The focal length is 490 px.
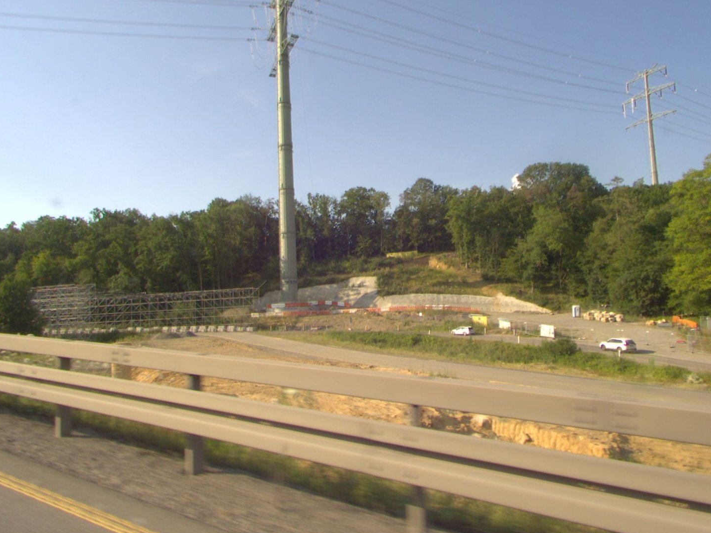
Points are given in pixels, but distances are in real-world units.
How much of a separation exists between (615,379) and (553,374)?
5.20 m

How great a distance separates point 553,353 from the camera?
5917cm

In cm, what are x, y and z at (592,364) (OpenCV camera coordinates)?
(2598, 1032, 5323)

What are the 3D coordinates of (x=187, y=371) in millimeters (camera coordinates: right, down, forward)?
(-15697, 9367, 45172)

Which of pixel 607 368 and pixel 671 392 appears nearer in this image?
pixel 671 392

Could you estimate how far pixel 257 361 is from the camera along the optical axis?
51453mm

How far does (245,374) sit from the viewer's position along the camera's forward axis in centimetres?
4463

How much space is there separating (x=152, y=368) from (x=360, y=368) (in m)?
20.6

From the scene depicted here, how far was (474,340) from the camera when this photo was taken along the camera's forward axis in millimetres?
77953

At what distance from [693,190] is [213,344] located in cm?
7067

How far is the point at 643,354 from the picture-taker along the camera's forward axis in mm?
58711

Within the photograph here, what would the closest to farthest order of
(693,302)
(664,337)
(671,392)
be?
(671,392)
(664,337)
(693,302)

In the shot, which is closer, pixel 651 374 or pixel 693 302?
pixel 651 374

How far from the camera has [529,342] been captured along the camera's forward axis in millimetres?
73397

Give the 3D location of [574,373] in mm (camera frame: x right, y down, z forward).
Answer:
(22750, 10664, 50499)

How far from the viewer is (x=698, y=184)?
6634 cm

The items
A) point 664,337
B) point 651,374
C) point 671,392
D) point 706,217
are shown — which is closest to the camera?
point 671,392

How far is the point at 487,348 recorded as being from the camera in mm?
70102

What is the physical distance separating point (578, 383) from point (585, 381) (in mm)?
957

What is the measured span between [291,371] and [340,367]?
5.46 metres

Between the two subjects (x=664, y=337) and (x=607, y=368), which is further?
(x=664, y=337)

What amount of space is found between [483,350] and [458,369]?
22953 millimetres

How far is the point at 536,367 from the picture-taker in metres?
55.7
